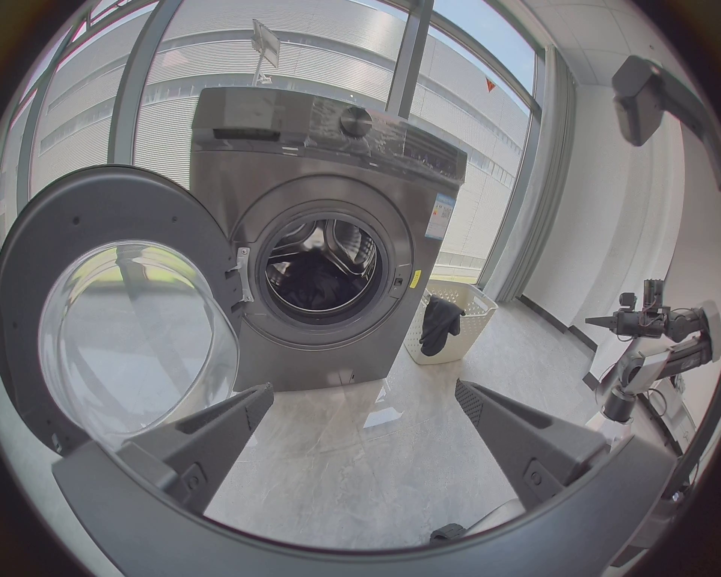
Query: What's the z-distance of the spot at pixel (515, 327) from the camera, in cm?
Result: 139 cm
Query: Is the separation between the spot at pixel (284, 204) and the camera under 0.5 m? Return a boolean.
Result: true
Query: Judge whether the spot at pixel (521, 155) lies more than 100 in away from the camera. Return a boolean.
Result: false
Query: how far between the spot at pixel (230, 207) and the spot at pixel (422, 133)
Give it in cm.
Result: 41 cm
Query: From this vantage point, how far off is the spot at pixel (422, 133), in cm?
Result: 33 cm
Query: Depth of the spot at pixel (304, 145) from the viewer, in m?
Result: 0.29 m
